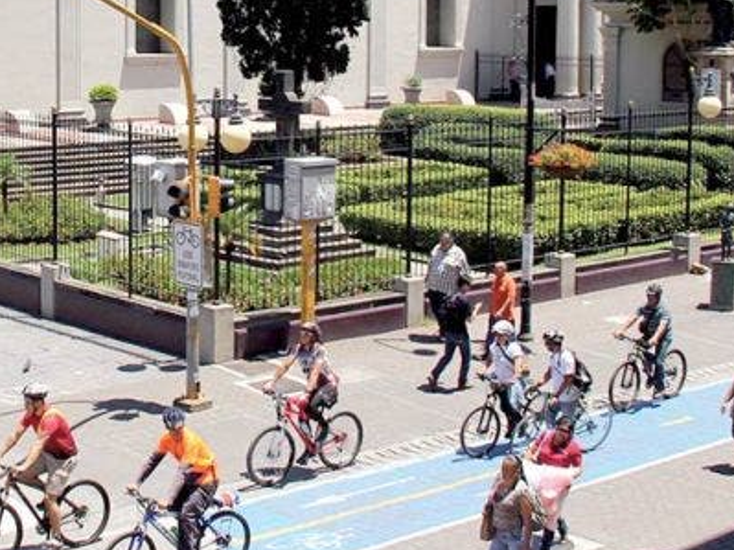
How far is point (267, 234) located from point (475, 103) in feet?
106

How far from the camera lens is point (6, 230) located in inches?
1250

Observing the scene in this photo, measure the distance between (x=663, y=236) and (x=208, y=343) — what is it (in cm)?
1297

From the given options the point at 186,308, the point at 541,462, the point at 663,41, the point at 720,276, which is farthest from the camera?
the point at 663,41

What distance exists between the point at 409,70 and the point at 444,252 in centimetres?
3698

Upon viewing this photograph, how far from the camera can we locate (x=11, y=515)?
53.2 feet

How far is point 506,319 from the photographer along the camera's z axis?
24057 mm

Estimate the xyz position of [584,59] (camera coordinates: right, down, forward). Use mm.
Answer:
(8130, -8133, 63570)

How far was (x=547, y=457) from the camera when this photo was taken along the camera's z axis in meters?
15.9

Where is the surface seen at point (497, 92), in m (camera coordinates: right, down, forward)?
(4.94, -6.95, 63.86)

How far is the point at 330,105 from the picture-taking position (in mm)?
56138

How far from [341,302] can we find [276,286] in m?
1.41

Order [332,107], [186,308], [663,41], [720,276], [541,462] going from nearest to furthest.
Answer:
1. [541,462]
2. [186,308]
3. [720,276]
4. [663,41]
5. [332,107]

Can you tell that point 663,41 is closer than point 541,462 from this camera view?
No

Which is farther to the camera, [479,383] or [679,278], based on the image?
[679,278]

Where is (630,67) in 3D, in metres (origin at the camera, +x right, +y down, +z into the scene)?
(7.31, -5.82, 47.28)

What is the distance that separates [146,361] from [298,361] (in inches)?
182

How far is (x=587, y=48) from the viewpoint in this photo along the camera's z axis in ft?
209

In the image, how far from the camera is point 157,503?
15.2 meters

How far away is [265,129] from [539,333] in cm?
2309

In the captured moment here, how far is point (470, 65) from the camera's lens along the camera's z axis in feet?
208

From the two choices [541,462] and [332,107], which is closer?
[541,462]

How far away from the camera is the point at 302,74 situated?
152 ft
